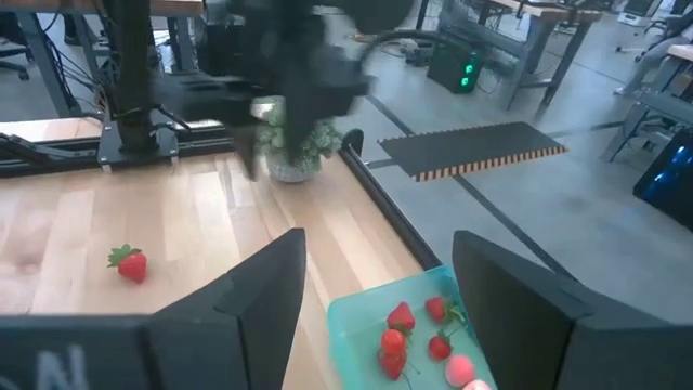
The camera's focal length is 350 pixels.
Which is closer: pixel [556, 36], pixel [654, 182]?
Pixel [654, 182].
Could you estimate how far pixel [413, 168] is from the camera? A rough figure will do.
Approximately 2.4m.
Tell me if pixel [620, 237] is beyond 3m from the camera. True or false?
False.
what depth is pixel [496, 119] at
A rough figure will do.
About 3.2m.
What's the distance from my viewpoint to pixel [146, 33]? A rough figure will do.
Somewhere near 0.5m.
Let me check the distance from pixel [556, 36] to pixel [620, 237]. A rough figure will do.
It's about 2.5m.
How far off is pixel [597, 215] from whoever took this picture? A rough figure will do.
I'd estimate 2.2m.
